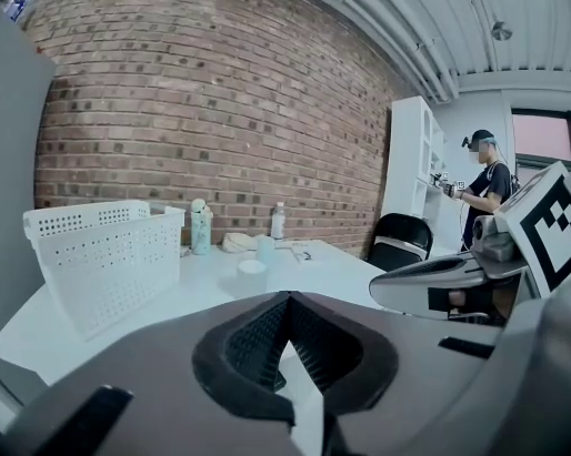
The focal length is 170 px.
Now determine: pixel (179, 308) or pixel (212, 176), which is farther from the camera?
pixel (212, 176)
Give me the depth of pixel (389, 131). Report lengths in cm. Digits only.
117.4
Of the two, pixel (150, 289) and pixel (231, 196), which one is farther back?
pixel (231, 196)
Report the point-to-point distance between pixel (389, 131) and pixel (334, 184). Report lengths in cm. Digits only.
82.4
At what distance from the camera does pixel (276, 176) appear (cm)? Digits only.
82.0
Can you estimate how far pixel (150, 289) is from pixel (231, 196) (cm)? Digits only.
51.0
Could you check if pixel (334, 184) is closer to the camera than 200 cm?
yes
